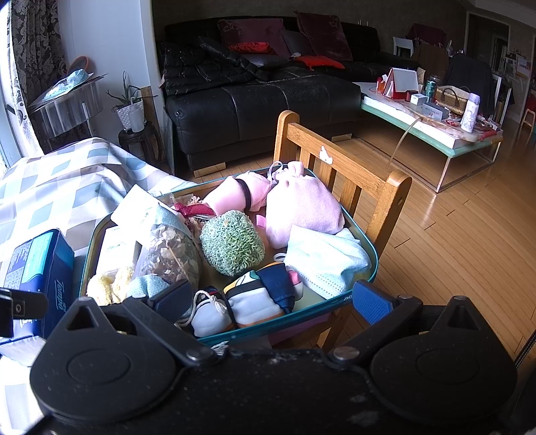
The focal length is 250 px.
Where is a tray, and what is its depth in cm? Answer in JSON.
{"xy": [311, 306], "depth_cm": 18.2}
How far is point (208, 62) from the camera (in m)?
1.040
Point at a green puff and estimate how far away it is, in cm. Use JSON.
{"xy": [233, 248], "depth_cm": 20.8}
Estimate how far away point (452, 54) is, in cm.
211.1
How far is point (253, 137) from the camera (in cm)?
105.7
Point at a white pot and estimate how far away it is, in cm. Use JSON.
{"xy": [123, 112], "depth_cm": 88.2}
